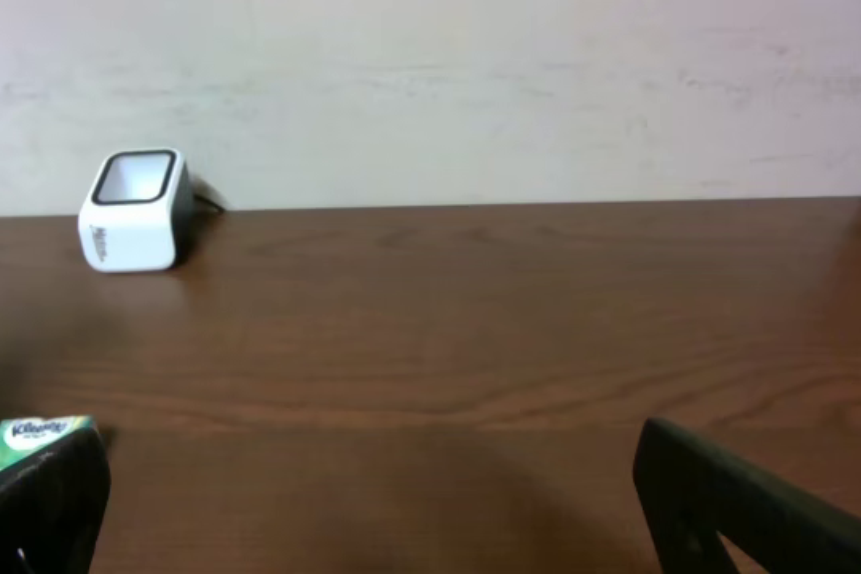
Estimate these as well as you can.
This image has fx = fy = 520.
What's the lateral misalignment of the white scanner located at (137, 211) relative to the jaws (centimeters)?
20.6 to the left
What forward distance along the approach axis separates the fingertips from the white scanner located at (137, 211) (centimeters)?
38.0
